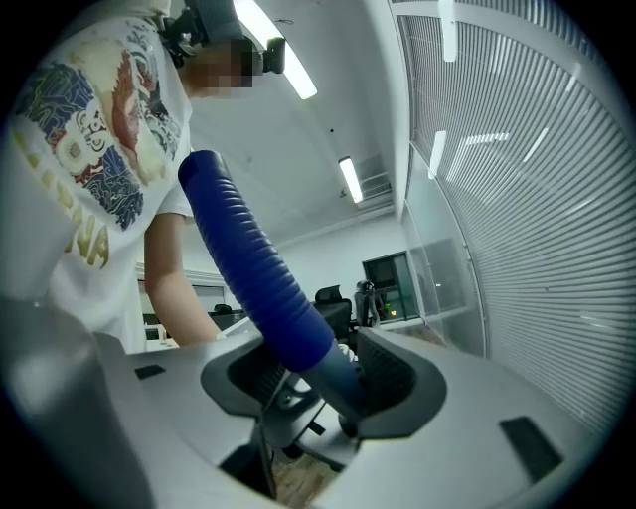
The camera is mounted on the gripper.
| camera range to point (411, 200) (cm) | 208 |
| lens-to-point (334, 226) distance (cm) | 420 |
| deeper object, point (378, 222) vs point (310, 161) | point (378, 222) |
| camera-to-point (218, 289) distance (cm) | 447 |
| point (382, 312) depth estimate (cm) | 376 |
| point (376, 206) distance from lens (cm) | 375 |
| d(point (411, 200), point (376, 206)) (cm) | 172 |
